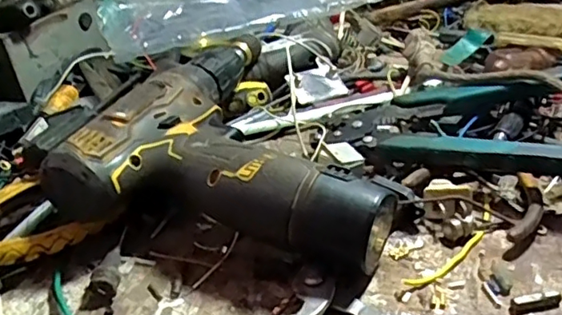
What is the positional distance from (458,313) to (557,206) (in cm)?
11.3

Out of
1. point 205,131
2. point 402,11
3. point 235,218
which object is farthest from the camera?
point 402,11

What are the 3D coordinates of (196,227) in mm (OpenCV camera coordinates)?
(-53, 44, 358)

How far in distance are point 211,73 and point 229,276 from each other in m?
0.160

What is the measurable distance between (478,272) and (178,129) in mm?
189

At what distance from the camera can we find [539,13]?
0.540 m

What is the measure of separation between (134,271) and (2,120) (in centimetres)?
22.9

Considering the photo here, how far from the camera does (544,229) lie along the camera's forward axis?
1.063ft

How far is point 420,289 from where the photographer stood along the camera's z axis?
0.293 metres

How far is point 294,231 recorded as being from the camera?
28.5cm

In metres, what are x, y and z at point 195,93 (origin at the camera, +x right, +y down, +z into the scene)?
(-0.057, -0.043, 0.384)

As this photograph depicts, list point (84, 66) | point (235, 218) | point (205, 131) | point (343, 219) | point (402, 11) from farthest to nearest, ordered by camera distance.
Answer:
point (402, 11), point (84, 66), point (205, 131), point (235, 218), point (343, 219)

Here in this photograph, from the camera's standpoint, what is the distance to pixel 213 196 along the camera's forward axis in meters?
0.307

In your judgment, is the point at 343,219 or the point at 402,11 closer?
the point at 343,219

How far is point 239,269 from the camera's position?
0.319 meters

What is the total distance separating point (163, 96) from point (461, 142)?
0.616 feet

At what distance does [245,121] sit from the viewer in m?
0.458

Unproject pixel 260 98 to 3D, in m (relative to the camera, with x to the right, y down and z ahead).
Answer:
(-0.016, -0.048, 0.461)

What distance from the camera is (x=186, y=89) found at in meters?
0.379

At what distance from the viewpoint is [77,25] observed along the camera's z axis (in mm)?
593

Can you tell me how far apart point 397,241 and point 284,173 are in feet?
0.279

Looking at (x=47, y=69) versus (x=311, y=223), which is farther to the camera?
(x=47, y=69)

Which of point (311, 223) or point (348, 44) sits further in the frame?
point (348, 44)
